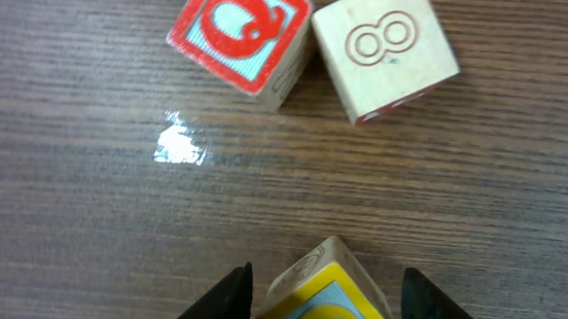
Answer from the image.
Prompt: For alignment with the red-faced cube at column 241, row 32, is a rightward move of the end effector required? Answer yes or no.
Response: no

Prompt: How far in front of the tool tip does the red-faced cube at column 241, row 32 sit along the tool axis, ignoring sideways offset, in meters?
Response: 0.022 m

